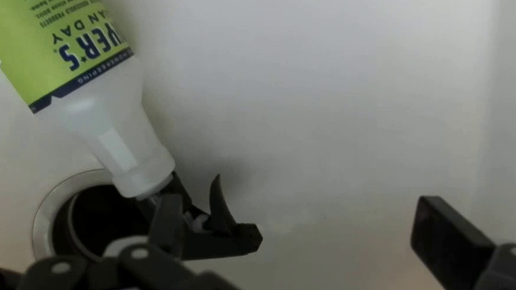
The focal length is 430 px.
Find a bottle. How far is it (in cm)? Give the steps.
Pixel: (36, 14)
Edge pixels: (18, 92), (116, 25)
Size in the image = √((116 - 18)² + (92 - 25)²) = 119 px
Actual size ≈ 6.3 cm
Distance = focal length × actual size / size in the image = 430 × 6.3 / 119 = 22.8 cm
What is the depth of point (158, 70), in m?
0.288
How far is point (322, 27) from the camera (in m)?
0.287
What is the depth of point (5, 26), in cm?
21.0
